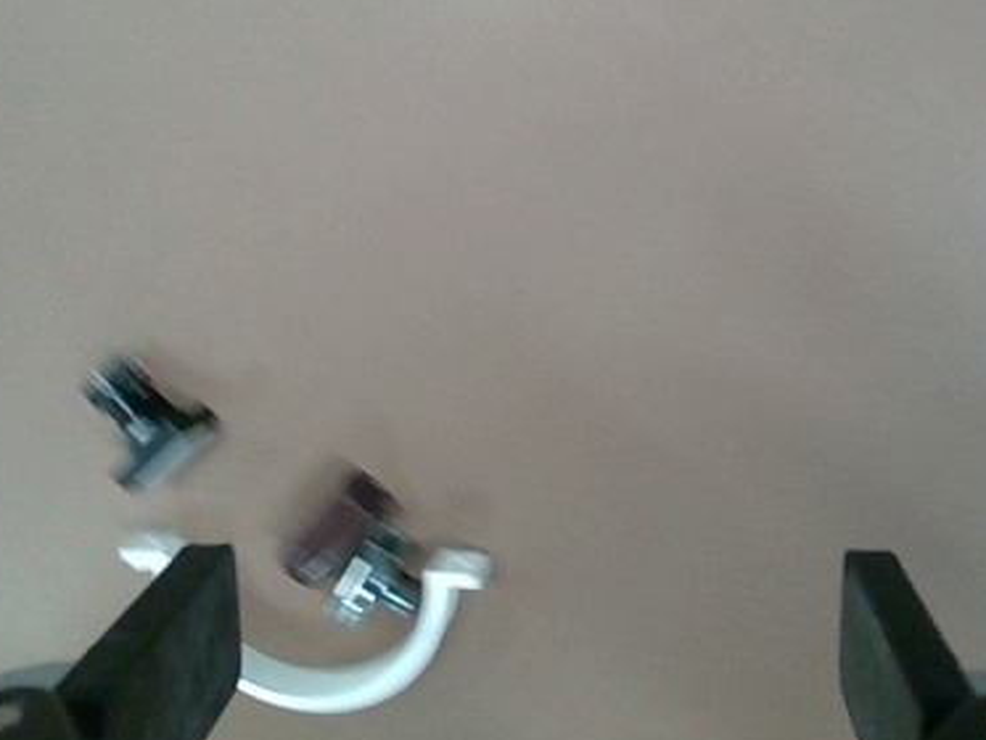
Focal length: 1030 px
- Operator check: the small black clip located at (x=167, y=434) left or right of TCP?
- left
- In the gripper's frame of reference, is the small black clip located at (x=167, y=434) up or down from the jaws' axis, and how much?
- down 85 mm
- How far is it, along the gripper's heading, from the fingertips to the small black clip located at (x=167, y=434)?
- about 371 mm
